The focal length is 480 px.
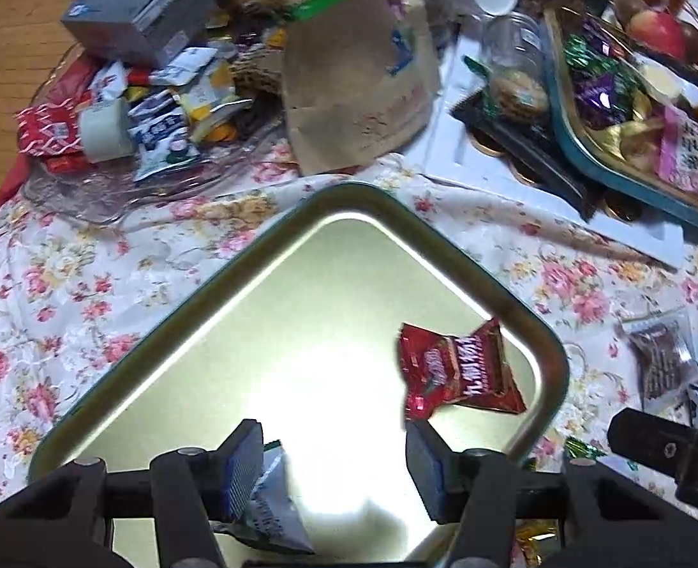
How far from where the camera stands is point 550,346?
10.89 inches

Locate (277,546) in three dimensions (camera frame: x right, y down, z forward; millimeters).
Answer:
(-39, 143, 231)

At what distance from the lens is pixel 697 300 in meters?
0.32

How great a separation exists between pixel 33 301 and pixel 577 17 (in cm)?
50.2

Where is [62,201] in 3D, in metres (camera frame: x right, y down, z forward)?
(-0.208, -0.064, 0.299)

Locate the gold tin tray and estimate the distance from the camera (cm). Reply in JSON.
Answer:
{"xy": [547, 350], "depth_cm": 28.2}

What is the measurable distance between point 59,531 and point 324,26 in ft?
0.96

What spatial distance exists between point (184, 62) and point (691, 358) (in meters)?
0.44

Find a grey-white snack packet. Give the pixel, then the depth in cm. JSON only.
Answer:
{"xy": [272, 513], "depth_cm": 22.2}

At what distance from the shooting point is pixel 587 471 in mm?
86

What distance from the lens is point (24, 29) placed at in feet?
3.01

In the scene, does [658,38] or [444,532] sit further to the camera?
[658,38]

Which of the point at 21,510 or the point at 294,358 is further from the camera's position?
the point at 294,358

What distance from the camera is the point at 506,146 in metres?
0.34

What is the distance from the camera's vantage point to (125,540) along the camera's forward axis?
0.23 meters

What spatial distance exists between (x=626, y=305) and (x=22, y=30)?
141.4 centimetres

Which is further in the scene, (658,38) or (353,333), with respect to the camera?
(658,38)

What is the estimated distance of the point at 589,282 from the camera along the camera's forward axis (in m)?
0.32

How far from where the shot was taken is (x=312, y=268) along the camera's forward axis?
31.5 cm
